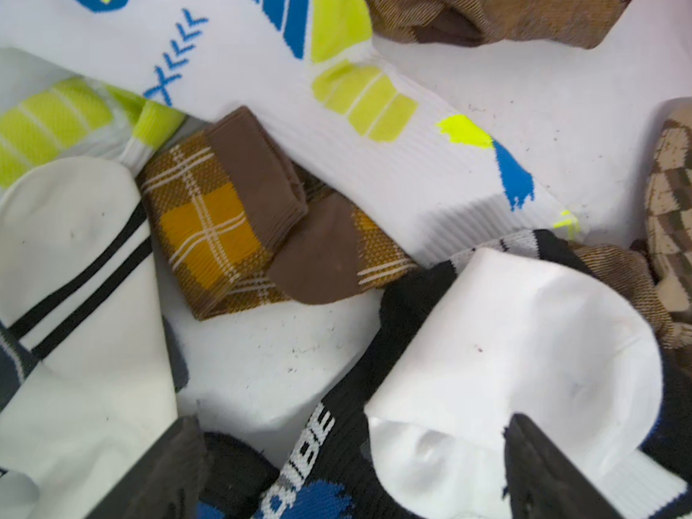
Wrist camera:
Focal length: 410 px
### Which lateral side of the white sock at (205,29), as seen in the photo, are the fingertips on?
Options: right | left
right

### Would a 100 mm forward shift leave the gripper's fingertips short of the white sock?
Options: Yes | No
Yes

